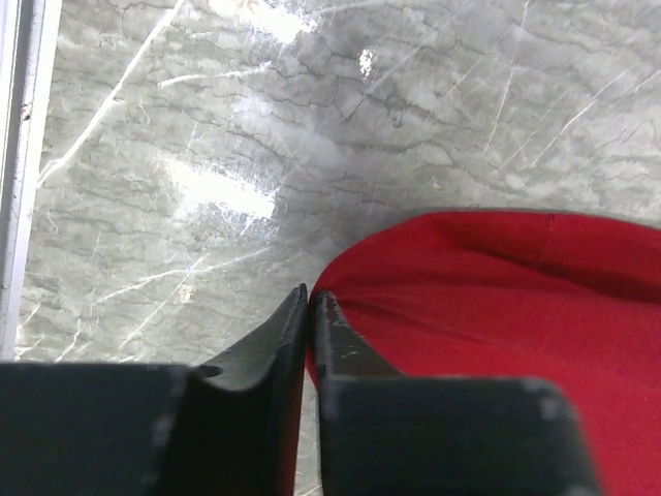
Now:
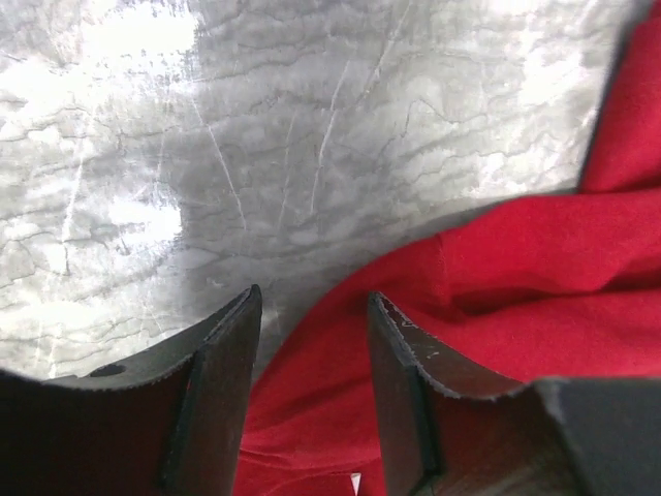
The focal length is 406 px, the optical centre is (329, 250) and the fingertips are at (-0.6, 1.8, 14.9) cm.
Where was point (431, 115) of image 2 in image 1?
[650, 136]
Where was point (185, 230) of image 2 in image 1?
[445, 131]
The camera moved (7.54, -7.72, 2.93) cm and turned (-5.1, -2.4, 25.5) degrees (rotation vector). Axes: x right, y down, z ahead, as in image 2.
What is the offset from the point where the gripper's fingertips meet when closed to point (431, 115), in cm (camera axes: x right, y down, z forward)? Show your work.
Match in image 1: (650, 136)
Lens distortion: small
With the camera's turn undone = (650, 136) rotated by (5.1, 2.4, -25.5) degrees = (598, -51)
Shift in x = 598 - 431 = 167 px
Pixels from centre = 598 - 329 = 269 px
Depth = (focal length * move right - pixels from centre * move ahead) / shift = (406 * 7.54 - 269 * 2.93) / 167 = (3061.24 - 788.17) / 167 = 2273.07 / 167 = 13.6 cm
Right of the camera = (x - centre x) * depth / focal length = (431 - 329) * 13.6 / 406 = 3.4 cm
Down from the camera = (y - centre y) * depth / focal length = (115 - 250) * 13.6 / 406 = -4.5 cm
From the fingertips = (right, down, depth) - fingertips = (3.4, -4.5, 13.6) - (-0.6, 1.8, 14.9) = (4.0, -6.3, -1.3) cm
Between the fingers? no
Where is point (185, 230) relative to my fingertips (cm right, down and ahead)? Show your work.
Match in image 1: (445, 131)
Lens distortion: small
With the camera's turn undone = (445, 131) rotated by (5.1, 2.4, -25.5) degrees = (394, 46)
Shift in x = 394 - 185 = 209 px
Pixels from centre = 394 - 329 = 65 px
Depth = (focal length * move right - pixels from centre * move ahead) / shift = (406 * 7.54 - 65 * 2.93) / 209 = (3061.24 - 190.45) / 209 = 2870.79 / 209 = 13.7 cm
Right of the camera = (x - centre x) * depth / focal length = (185 - 329) * 13.7 / 406 = -4.9 cm
Down from the camera = (y - centre y) * depth / focal length = (230 - 250) * 13.7 / 406 = -0.7 cm
From the fingertips = (right, down, depth) - fingertips = (-4.9, -0.7, 13.7) - (-0.6, 1.8, 14.9) = (-4.3, -2.5, -1.2) cm
Between the fingers? no
